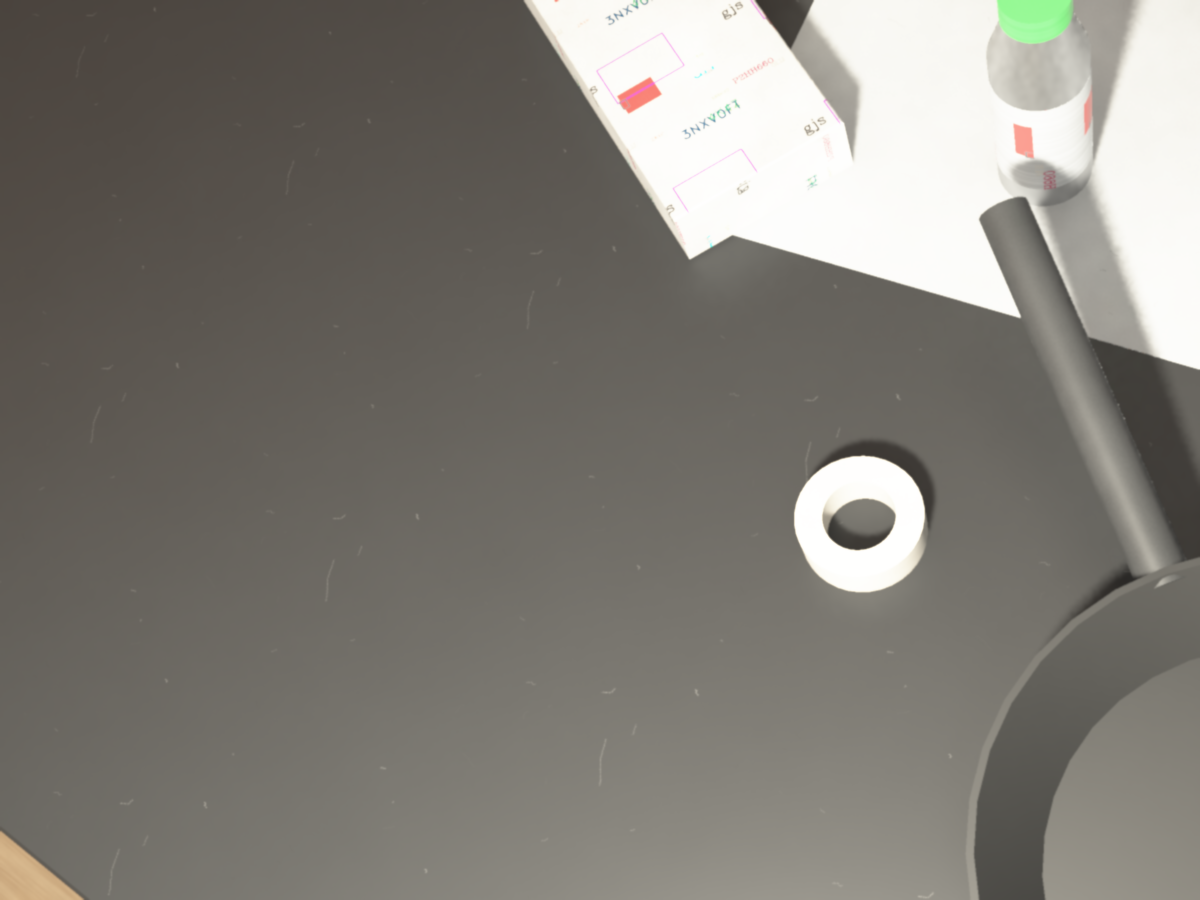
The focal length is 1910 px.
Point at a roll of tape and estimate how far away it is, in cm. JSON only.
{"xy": [845, 489], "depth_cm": 82.8}
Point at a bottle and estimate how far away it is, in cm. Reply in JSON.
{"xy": [1041, 100], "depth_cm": 79.9}
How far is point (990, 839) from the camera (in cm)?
73.2
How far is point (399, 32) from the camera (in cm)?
100.8
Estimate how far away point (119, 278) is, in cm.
98.7
